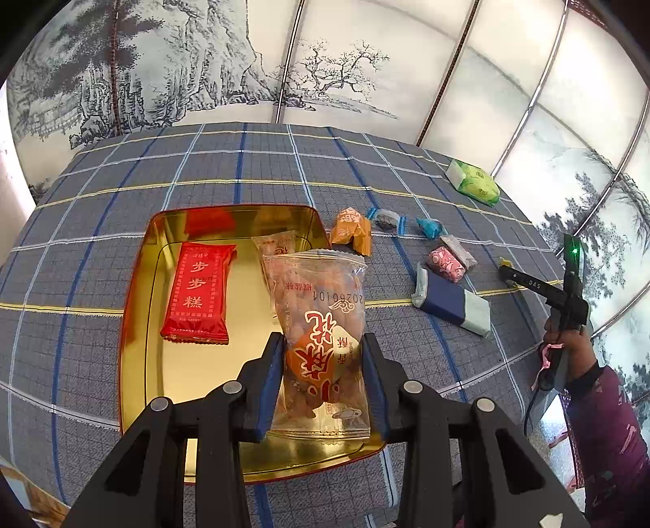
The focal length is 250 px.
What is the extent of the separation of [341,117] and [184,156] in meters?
0.503

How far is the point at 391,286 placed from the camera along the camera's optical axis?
282 mm

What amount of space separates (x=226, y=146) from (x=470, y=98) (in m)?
0.838

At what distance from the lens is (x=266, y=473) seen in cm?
14.1

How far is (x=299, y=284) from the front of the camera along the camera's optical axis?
0.359 feet

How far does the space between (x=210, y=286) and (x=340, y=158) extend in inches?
14.79

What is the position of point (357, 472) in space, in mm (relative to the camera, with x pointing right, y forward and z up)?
(28, 155, -158)

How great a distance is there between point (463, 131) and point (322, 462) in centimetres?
104.7

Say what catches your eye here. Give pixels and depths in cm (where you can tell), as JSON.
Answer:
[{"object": "clear snack packet", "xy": [276, 243]}, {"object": "gold tin tray", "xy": [137, 325], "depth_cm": 16.2}, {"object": "red packet", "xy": [199, 293], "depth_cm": 20.6}]

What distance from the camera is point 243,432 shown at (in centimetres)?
6.0

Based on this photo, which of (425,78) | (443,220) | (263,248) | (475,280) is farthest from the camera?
(425,78)

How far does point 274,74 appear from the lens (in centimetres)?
51.1

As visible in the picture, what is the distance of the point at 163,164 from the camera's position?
0.343 meters

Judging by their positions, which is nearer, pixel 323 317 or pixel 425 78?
pixel 323 317

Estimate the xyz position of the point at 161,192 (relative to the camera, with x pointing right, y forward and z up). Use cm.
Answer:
(-23.9, 29.8, 12.4)

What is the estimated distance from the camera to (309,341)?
10.2cm

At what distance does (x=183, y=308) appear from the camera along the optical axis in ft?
0.637

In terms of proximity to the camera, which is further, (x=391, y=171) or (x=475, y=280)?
(x=391, y=171)
